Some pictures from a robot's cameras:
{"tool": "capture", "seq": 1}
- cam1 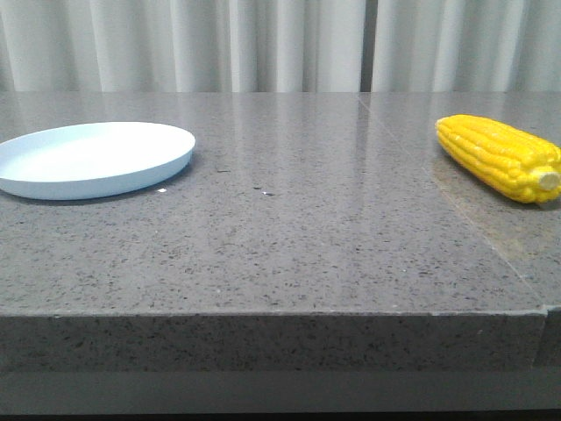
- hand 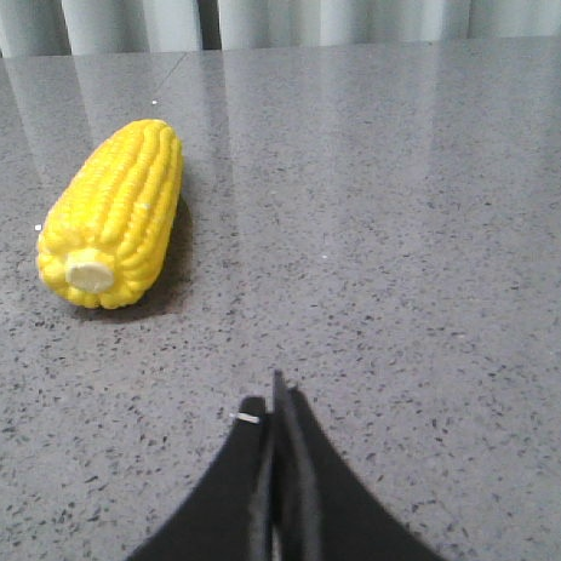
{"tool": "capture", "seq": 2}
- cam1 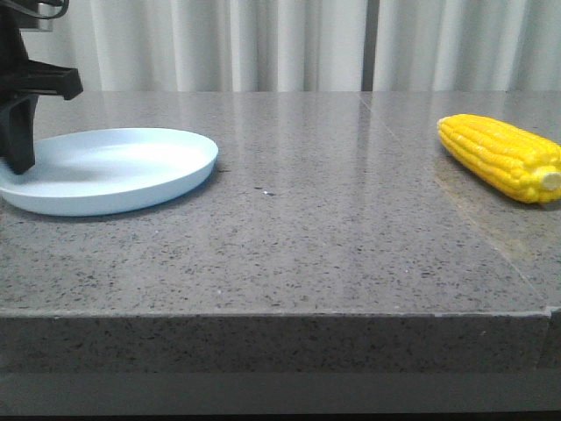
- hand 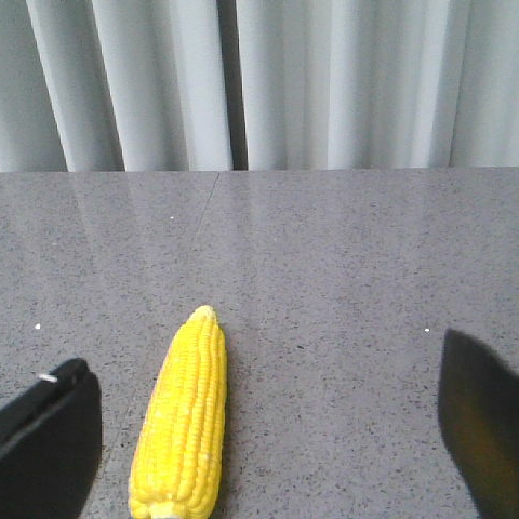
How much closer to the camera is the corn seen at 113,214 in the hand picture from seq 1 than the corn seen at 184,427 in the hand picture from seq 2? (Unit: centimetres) 7.7 cm
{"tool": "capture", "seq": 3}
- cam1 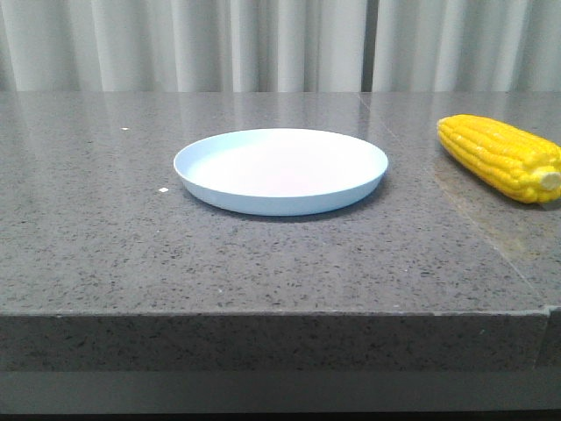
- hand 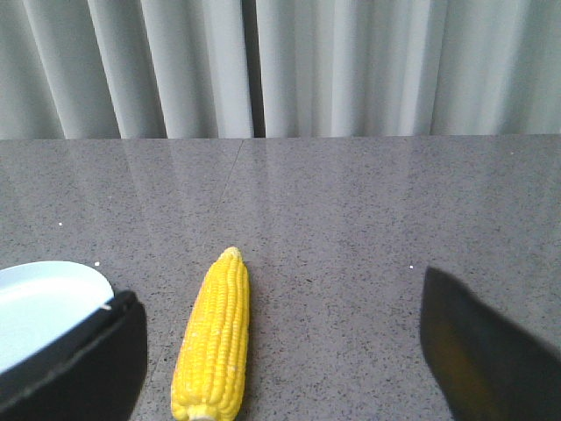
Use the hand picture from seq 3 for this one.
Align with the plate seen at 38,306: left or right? Left
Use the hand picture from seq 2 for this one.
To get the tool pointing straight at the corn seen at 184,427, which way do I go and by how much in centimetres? Left by 5.0 cm; down by 13.8 cm
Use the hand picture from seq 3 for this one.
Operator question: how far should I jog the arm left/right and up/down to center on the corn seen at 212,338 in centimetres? Left by 5.3 cm; down by 13.7 cm
